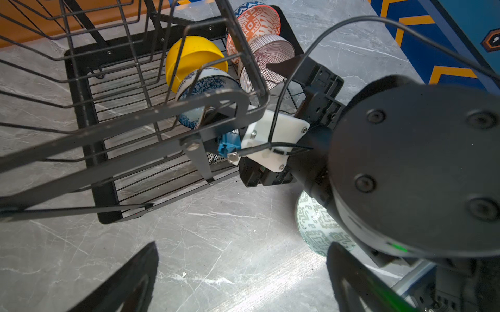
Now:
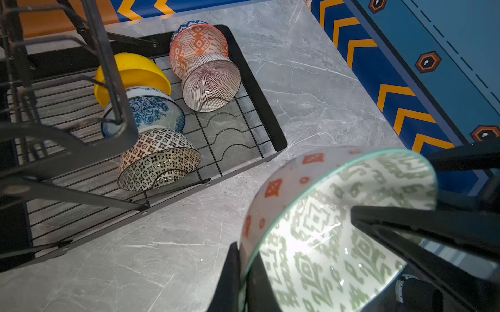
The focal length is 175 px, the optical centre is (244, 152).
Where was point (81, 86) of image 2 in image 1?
[147, 69]
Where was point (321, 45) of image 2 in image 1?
[369, 24]
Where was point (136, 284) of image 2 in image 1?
[200, 247]
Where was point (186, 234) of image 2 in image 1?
[240, 207]
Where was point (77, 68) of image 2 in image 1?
[142, 52]
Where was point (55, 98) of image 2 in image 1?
[123, 81]
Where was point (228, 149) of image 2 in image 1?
hidden
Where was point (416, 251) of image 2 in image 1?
moved
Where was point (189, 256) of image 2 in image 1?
[244, 226]
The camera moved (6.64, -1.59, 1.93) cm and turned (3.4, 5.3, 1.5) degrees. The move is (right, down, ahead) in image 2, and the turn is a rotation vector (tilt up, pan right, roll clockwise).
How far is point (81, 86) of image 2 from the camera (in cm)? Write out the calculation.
Same point in image 1: (147, 69)
Lens distortion: small, but non-square pixels can throw off triangulation
Depth by eye ~ 33.8 cm
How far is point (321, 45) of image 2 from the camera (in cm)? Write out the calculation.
Same point in image 1: (369, 24)
Lens distortion: small, but non-square pixels can throw off triangulation
Depth by eye ~ 52.3 cm
